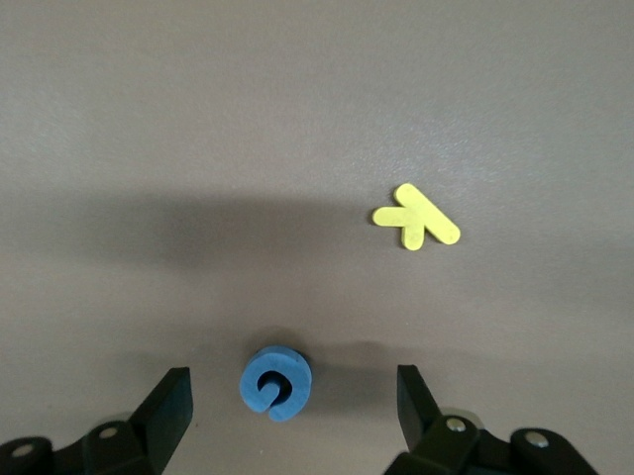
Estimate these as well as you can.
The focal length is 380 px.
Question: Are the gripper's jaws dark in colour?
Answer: Yes, they're black.

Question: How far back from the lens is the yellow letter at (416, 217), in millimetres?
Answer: 161 mm

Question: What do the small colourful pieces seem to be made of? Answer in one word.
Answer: Plastic

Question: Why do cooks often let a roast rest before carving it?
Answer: Resting helps the meat hold on to its juices, so less runs out when it's cut.

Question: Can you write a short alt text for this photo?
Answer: A yellow letter-like piece and a round blue one lie on a plain greyish surface in front of a black gripper.

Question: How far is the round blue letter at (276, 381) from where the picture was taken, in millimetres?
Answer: 173 mm

